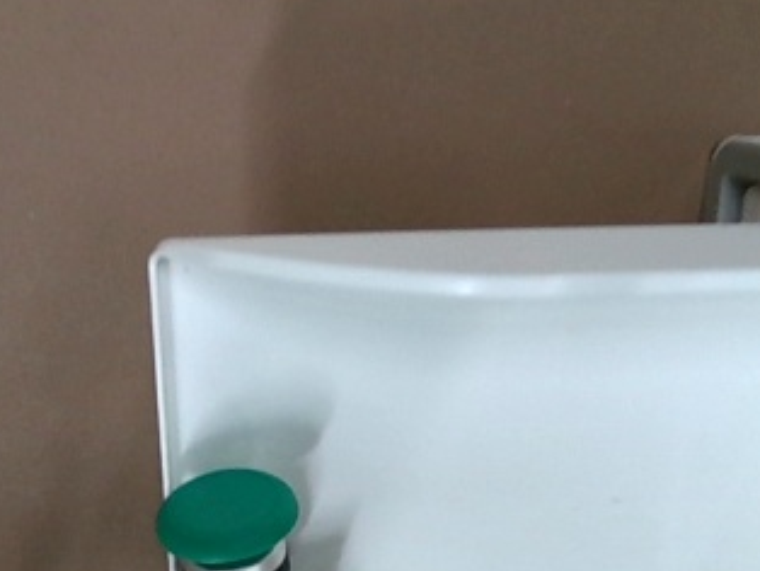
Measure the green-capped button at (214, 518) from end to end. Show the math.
Physical size ≈ 3.6 cm
Opposite edges: (158, 518), (296, 518)
Size in the image = 296 − 158 = 138 px
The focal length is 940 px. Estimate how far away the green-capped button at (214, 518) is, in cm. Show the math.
Distance from the camera = focal length × physical size / size in the image = 940 × 3.6 / 138 = 24.5 cm
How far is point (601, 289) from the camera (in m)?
0.193
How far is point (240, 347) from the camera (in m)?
0.256
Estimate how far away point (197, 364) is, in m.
0.256
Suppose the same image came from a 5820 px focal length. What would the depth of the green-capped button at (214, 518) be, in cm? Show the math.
Distance from the camera = focal length × physical size / size in the image = 5820 × 3.6 / 138 = 151.8 cm
